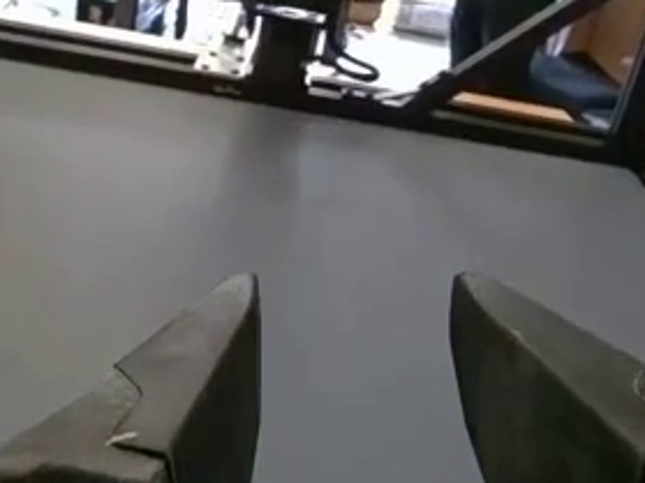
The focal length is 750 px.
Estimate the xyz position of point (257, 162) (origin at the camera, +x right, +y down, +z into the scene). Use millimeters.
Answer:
(-53, -64, 599)

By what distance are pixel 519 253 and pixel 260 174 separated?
0.201 metres

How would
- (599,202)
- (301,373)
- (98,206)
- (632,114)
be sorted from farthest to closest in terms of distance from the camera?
(632,114) > (599,202) > (98,206) > (301,373)

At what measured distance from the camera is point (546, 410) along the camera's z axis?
0.078 m

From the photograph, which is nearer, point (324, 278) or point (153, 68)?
point (324, 278)

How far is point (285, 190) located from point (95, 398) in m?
0.497

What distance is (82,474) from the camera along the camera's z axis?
4.2 cm

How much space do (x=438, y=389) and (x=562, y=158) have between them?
1.488 ft

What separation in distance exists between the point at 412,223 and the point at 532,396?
479 mm

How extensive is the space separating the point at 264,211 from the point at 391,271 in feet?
0.333

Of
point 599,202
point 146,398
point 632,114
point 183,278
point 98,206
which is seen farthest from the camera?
point 632,114

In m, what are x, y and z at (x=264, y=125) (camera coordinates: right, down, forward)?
(-0.054, -0.106, 0.680)

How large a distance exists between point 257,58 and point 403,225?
0.283 metres

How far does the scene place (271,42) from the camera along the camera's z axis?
72.9 cm

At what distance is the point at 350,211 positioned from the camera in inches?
21.73

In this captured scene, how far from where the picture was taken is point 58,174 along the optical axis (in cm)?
51.3

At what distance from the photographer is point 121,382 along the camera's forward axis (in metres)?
0.072

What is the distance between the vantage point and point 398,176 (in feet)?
2.072

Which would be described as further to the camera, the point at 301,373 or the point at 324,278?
the point at 324,278

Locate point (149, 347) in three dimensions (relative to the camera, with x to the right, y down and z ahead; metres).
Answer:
(-0.019, 0.011, 0.080)

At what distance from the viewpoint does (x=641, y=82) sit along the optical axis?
75.1cm

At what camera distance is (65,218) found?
0.460 m

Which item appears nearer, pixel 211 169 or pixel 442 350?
pixel 442 350
